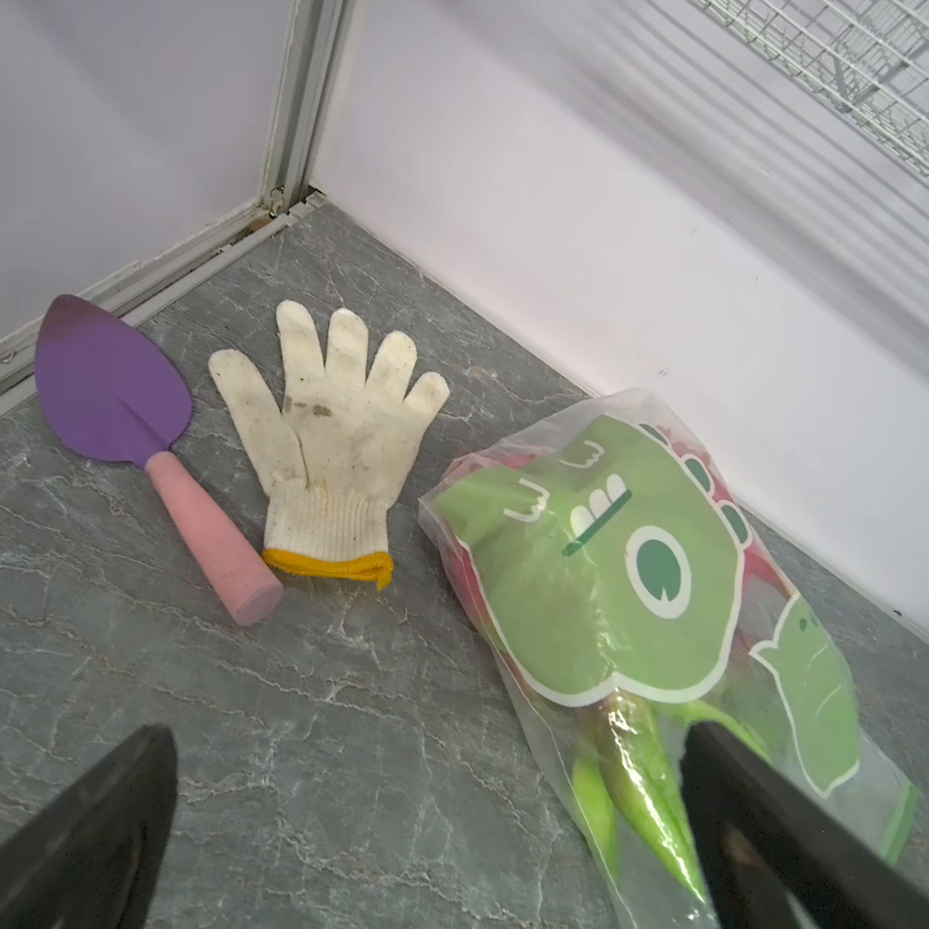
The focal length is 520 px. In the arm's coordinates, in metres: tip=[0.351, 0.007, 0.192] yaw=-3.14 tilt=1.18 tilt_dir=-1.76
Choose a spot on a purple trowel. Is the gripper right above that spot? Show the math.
Purple trowel: pixel (114, 395)
Going straight down, the gripper lands at: (242, 837)
Error right in the image ≈ -0.113 m
Error up in the image ≈ 0.191 m
Image right, in the arm's axes = (cos(yaw), sin(yaw)) = (cos(-3.14), sin(-3.14)) = (-1.000, -0.002)
Image up, in the arm's axes = (-sin(yaw), cos(yaw)) = (0.002, -1.000)
Move = error right × image right + error up × image up = -0.113 × (-1.000, -0.002) + 0.191 × (0.002, -1.000) = (0.113, -0.191) m
Goal = tip + move = (0.351, 0.007) + (0.113, -0.191) = (0.464, -0.184) m
Distance to move = √(0.113² + (-0.191)²) = 0.222 m
Lined up (within 0.02 m)? 0.222 ≥ 0.02, so no
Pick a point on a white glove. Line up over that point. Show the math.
White glove: pixel (331, 450)
Going straight down, the gripper lands at: (242, 837)
Error right in the image ≈ 0.014 m
Error up in the image ≈ 0.193 m
Image right, in the arm's axes = (cos(yaw), sin(yaw)) = (cos(-3.14), sin(-3.14)) = (-1.000, -0.002)
Image up, in the arm's axes = (-sin(yaw), cos(yaw)) = (0.002, -1.000)
Move = error right × image right + error up × image up = 0.014 × (-1.000, -0.002) + 0.193 × (0.002, -1.000) = (-0.014, -0.193) m
Goal = tip + move = (0.351, 0.007) + (-0.014, -0.193) = (0.337, -0.186) m
Distance to move = √((-0.014)² + (-0.193)²) = 0.194 m
Already lined up (within 0.02 m)? 0.194 ≥ 0.02, so no
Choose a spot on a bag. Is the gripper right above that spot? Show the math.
Bag: pixel (631, 601)
Going straight down, the gripper lands at: (242, 837)
Error right in the image ≈ 0.153 m
Error up in the image ≈ 0.088 m
Image right, in the arm's axes = (cos(yaw), sin(yaw)) = (cos(-3.14), sin(-3.14)) = (-1.000, -0.002)
Image up, in the arm's axes = (-sin(yaw), cos(yaw)) = (0.002, -1.000)
Move = error right × image right + error up × image up = 0.153 × (-1.000, -0.002) + 0.088 × (0.002, -1.000) = (-0.153, -0.088) m
Goal = tip + move = (0.351, 0.007) + (-0.153, -0.088) = (0.198, -0.081) m
Distance to move = √((-0.153)² + (-0.088)²) = 0.177 m
Lined up (within 0.02 m)? 0.177 ≥ 0.02, so no
